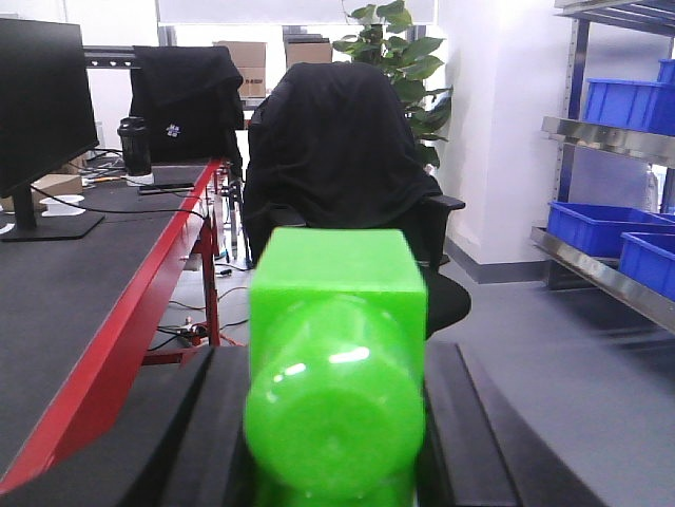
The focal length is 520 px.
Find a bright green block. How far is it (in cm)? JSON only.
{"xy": [333, 419], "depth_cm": 7.7}
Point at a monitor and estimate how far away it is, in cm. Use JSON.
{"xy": [47, 127], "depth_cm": 116.3}
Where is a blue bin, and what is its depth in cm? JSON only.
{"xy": [648, 256], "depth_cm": 186.0}
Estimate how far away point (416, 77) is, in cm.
266.1
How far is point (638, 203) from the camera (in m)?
2.54
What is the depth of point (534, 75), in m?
2.32
